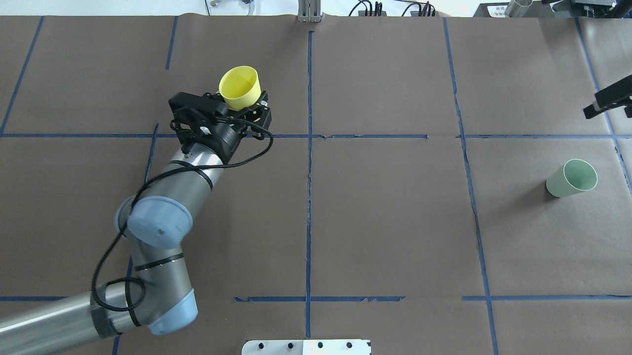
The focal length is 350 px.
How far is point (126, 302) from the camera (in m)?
0.511
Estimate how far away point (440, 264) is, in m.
0.788
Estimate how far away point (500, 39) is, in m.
1.018
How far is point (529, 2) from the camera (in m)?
1.076
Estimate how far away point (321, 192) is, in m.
0.846
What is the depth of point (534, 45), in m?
1.011
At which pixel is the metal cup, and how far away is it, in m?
(516, 9), 1.074 m
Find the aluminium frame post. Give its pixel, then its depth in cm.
(309, 11), 99.0 cm
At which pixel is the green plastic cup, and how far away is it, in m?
(576, 175), 0.821 m
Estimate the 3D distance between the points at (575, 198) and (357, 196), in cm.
52.6
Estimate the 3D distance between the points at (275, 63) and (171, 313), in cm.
70.4
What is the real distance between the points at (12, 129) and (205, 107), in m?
0.744
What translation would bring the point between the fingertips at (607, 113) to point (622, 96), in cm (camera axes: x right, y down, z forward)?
-5.3, -0.9, -9.2
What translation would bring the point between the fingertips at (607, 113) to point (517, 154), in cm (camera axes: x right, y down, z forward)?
-0.6, 5.7, 26.6
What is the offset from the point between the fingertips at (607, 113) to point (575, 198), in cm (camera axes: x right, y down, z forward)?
10.2, 16.7, 21.3
